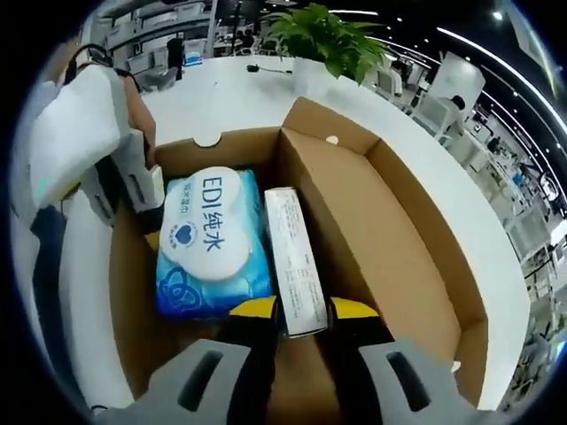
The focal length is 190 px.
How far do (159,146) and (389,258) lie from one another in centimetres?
21.9

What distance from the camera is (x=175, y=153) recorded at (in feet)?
0.474

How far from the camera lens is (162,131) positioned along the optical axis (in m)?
0.295

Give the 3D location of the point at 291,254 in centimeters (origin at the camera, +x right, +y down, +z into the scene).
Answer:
(-0.2, 2.5, 12.0)

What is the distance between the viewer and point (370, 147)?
0.250 metres

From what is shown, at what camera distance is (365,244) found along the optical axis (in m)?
0.118

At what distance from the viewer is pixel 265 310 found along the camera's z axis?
8.7cm

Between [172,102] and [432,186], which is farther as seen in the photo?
[172,102]

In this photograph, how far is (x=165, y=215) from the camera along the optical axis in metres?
0.127

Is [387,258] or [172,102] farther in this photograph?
[172,102]

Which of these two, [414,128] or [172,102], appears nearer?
[172,102]

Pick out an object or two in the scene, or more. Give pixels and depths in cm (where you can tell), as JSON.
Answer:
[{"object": "potted plant", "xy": [323, 40]}, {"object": "slim white carton", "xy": [292, 257], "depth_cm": 11.8}, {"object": "open cardboard shoe box", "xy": [390, 230], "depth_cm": 15.3}]

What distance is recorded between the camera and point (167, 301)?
0.334ft

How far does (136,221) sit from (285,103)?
0.461 m

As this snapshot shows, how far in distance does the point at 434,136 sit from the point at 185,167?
249.4cm

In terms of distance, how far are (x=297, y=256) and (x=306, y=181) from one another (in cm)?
6.0

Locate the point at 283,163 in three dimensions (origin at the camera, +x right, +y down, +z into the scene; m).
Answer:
(-0.012, -0.052, 0.181)

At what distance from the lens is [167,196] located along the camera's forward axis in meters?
0.138
